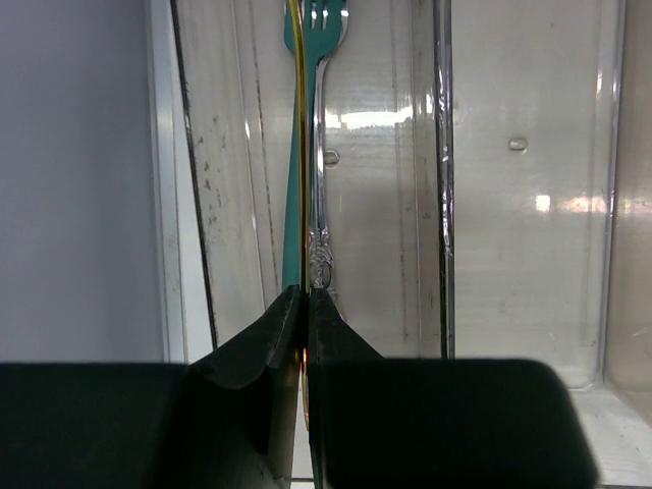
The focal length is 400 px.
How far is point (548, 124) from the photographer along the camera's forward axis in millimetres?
164

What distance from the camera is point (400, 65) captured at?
165mm

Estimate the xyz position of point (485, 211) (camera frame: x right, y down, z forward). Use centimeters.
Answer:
(7.1, -1.7, 17.3)

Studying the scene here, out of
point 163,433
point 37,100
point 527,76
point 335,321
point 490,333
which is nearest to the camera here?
point 163,433

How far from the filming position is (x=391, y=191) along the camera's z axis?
0.574 ft

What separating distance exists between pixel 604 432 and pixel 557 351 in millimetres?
176

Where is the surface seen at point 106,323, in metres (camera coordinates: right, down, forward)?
(-0.093, 0.031, 0.171)

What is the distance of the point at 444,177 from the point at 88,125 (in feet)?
0.49

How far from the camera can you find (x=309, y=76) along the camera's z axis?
0.17 metres

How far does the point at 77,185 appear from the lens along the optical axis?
15.7 cm

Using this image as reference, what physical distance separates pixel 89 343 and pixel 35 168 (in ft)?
0.23

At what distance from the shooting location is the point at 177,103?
182 millimetres

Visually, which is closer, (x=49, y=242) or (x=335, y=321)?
(x=335, y=321)

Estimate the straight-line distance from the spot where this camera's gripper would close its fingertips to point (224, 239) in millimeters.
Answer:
59

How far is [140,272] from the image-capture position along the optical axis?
193mm

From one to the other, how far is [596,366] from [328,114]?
16.6 centimetres

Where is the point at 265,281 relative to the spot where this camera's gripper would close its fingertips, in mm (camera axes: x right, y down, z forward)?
(-21, -3, 38)

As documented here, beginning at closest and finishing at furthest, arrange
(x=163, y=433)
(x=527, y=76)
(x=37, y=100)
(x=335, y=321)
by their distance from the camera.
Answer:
1. (x=163, y=433)
2. (x=335, y=321)
3. (x=37, y=100)
4. (x=527, y=76)

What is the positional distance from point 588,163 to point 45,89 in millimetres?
213

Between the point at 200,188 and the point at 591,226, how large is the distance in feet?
0.57

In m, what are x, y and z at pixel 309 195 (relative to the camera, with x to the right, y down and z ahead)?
(-0.006, -0.025, 0.175)

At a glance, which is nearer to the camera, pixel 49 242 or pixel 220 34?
pixel 49 242

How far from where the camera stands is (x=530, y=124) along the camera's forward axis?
16.4 centimetres

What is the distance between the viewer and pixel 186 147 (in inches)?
7.30

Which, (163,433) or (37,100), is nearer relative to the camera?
(163,433)

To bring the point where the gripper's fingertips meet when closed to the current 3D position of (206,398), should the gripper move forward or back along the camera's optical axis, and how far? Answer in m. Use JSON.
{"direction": "back", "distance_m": 0.105}

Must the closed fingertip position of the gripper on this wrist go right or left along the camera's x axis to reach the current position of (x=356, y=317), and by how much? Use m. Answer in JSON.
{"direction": "right", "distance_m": 0.021}
